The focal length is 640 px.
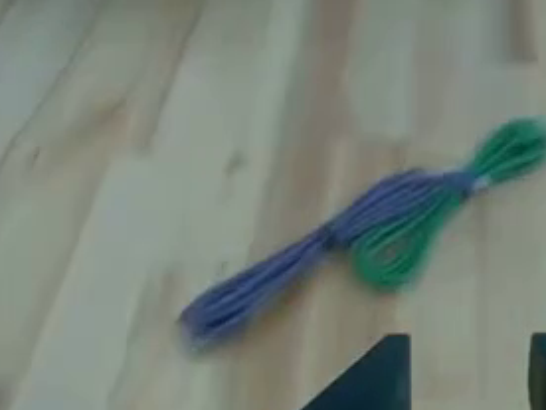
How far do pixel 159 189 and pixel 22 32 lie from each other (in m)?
0.186

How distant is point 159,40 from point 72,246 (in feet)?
0.584

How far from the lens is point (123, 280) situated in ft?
1.212

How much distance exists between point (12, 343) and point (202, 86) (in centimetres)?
20.1

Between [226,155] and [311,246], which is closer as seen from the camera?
[311,246]

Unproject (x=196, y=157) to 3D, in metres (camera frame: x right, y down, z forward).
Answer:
(-0.044, -0.028, 0.419)

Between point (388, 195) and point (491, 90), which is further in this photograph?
point (491, 90)

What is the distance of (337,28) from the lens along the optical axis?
48.4 cm

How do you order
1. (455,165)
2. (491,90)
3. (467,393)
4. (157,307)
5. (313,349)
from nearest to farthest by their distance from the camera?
(467,393) < (313,349) < (157,307) < (455,165) < (491,90)

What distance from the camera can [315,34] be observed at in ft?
1.583

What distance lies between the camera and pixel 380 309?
1.104 feet

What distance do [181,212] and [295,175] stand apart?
70 mm

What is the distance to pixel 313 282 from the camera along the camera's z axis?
353 millimetres

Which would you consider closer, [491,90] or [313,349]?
[313,349]

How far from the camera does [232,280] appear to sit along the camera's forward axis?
0.354 metres

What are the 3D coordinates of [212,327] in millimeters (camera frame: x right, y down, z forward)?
(-29, 63, 338)

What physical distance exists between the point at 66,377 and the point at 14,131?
0.181 m

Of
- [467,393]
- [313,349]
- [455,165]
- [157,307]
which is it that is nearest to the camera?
[467,393]

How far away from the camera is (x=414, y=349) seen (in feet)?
1.049

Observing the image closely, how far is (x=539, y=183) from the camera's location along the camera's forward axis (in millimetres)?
375

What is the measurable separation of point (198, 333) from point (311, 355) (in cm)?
5.8

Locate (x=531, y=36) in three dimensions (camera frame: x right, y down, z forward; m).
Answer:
(0.191, -0.127, 0.460)

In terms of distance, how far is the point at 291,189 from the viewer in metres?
0.395
